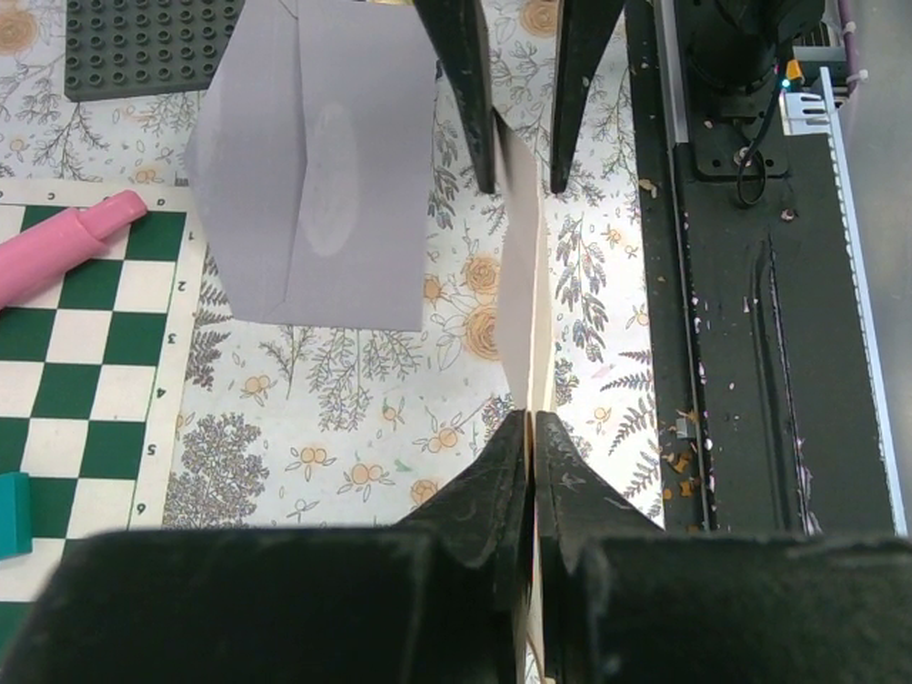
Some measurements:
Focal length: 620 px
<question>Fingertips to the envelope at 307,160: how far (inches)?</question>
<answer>13.3</answer>
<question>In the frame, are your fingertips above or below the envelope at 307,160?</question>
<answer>below</answer>
